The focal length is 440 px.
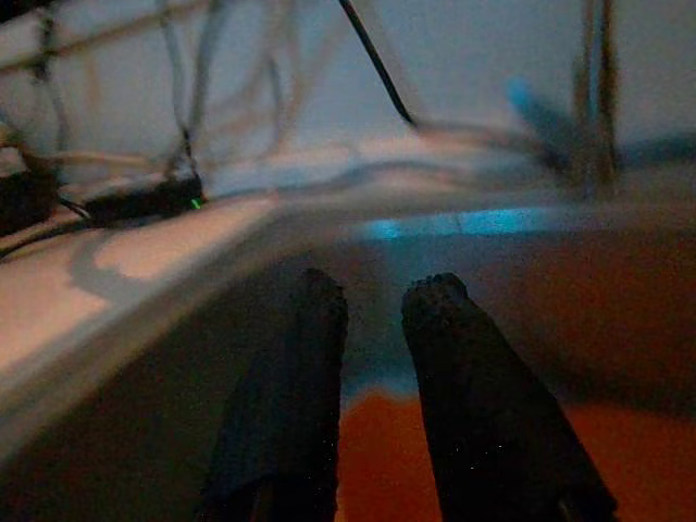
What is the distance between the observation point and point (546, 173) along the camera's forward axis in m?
0.339

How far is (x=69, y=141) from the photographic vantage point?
0.582m

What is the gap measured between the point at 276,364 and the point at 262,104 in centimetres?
42.8

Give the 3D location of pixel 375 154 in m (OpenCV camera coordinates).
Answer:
(0.028, -0.100, 0.422)

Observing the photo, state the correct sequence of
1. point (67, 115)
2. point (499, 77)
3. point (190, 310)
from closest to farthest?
point (190, 310), point (499, 77), point (67, 115)

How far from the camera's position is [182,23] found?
1.411 ft

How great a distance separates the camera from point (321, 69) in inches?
16.11

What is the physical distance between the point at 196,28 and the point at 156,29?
0.048m

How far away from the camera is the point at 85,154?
578mm

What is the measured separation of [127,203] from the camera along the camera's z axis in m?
0.489

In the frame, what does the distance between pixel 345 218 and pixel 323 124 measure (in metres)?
0.123

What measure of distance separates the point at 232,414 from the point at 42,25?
1.973 ft

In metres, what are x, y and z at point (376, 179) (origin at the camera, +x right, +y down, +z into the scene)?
(0.029, -0.075, 0.418)

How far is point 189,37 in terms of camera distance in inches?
17.22

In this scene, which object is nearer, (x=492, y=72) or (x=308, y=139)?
(x=492, y=72)

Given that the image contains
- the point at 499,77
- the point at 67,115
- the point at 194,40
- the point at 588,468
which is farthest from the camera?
the point at 67,115

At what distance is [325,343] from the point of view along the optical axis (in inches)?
2.82

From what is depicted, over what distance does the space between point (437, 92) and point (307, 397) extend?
0.361m

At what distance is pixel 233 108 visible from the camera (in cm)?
46.3

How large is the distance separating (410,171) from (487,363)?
1.158ft

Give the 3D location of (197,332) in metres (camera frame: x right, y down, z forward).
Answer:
(-0.096, 0.048, 0.278)

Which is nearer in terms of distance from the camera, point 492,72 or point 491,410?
point 491,410

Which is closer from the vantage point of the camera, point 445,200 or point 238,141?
point 445,200
